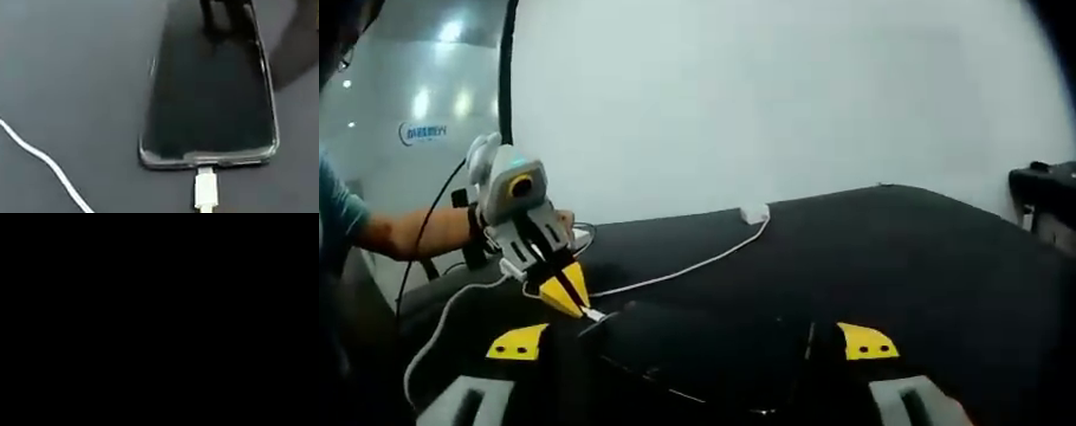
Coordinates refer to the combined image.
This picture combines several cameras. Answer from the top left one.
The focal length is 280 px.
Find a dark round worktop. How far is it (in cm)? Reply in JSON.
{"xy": [10, 33], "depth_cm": 28.1}
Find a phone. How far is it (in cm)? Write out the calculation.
Pixel: (209, 85)
Edge pixels: (154, 82), (271, 76)
Size in the image = sqrt((271 - 154)^2 + (82 - 76)^2) = 117 px
Actual size ≈ 7.6 cm
Depth = focal length * actual size / size in the image = 280 * 7.6 / 117 = 18.2 cm
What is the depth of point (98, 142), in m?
0.163
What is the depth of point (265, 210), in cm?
12.4
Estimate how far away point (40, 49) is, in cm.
24.2
